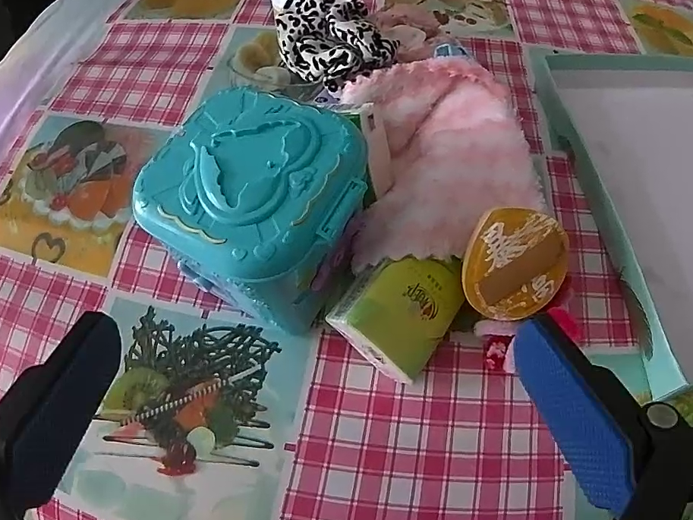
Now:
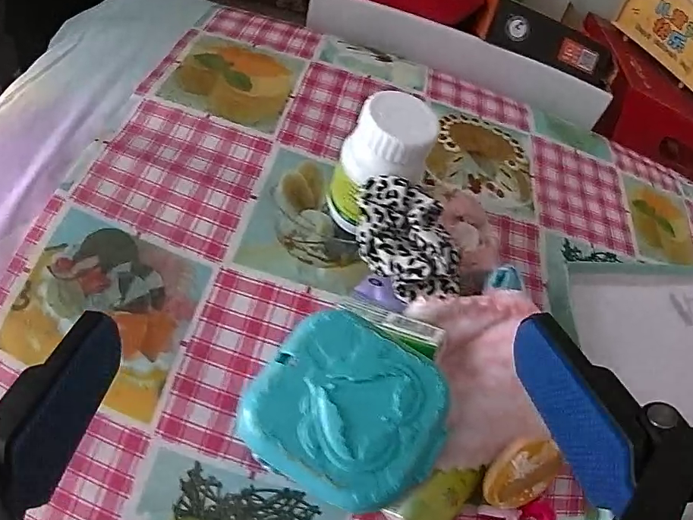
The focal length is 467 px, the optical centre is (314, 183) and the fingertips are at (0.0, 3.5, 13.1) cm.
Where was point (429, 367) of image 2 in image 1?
[336, 119]
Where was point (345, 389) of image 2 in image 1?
[228, 143]
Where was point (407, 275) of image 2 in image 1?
[333, 68]
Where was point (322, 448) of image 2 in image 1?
[200, 202]
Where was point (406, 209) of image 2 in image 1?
[324, 12]
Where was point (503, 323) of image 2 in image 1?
[451, 95]
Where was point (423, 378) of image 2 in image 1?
[321, 125]
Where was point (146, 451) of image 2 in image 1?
[103, 304]
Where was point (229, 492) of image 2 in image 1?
[181, 335]
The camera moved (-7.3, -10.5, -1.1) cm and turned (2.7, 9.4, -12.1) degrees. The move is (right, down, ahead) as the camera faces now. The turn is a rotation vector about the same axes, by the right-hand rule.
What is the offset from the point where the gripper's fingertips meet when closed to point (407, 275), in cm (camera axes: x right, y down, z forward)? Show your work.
In image 1: (333, 68)
Lens distortion: small
With the camera's turn undone = (333, 68) rotated by (-2.7, -9.4, 12.1) degrees = (278, 89)
Disparity in y = 89 - 275 = -186 px
Pixels from centre = 89 - 183 = -94 px
Depth = (focal length · move down - pixels from centre · move ahead) / disparity = (467 · (-10.5) - (-94) · (-1.1)) / (-186) = (-4903.5 - 103.4) / (-186) = -5006.9 / (-186) = 26.9 cm
Right of the camera ≈ 5.5 cm
Down from the camera ≈ 5.4 cm
Offset = (right, down, depth) - fingertips = (5.5, 5.4, 26.9) - (0.0, 3.5, 13.1) = (5.5, 1.9, 13.8) cm
Would the fingertips close on that exact spot? no
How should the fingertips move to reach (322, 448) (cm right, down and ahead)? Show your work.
In image 1: (200, 202)
Lens distortion: too large to triangulate
Depth by eye ≈ 17.0 cm
Right of the camera ≈ 0.3 cm
Down from the camera ≈ 10.9 cm
Offset = (right, down, depth) - fingertips = (0.3, 10.9, 17.0) - (0.0, 3.5, 13.1) = (0.3, 7.4, 3.9) cm
Would the fingertips close on that exact spot? no
